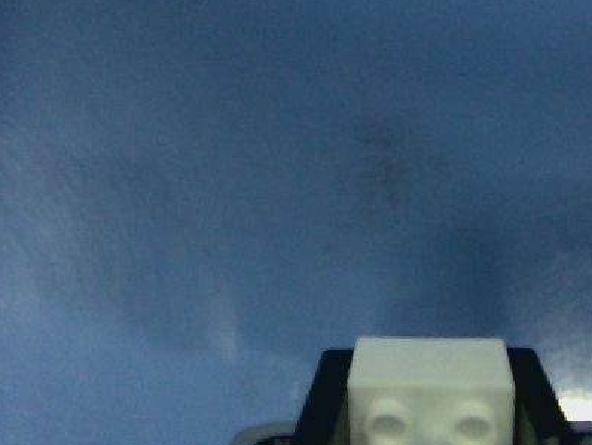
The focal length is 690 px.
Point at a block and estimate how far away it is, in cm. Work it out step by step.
Pixel: (429, 401)
Edges: (348, 414), (512, 414)
Span in pixels = 512 - 348 = 164 px
Physical span: about 3.1 cm
Distance from the camera = focal length * physical span / span in pixels = 690 * 3.1 / 164 = 13.0 cm
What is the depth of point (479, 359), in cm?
13.7
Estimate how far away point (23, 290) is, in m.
0.16
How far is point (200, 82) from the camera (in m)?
0.16
